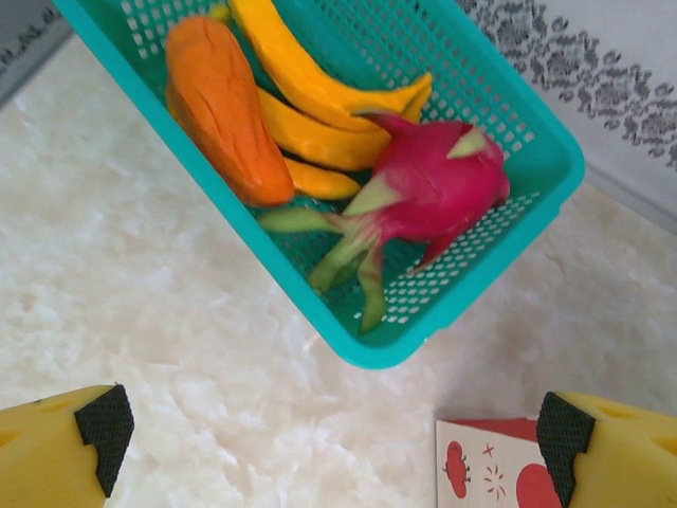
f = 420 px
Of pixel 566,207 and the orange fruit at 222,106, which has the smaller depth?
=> The orange fruit at 222,106 is the nearer one.
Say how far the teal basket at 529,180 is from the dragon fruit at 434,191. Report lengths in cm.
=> Straight line: 11.2 cm.
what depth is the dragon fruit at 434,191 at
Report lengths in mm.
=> That's 298 mm.
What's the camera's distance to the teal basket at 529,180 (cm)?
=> Its depth is about 35.4 cm.
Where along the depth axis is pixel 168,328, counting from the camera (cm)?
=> Pixel 168,328 sits about 32.0 cm away.
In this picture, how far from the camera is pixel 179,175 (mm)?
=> 355 mm or so.
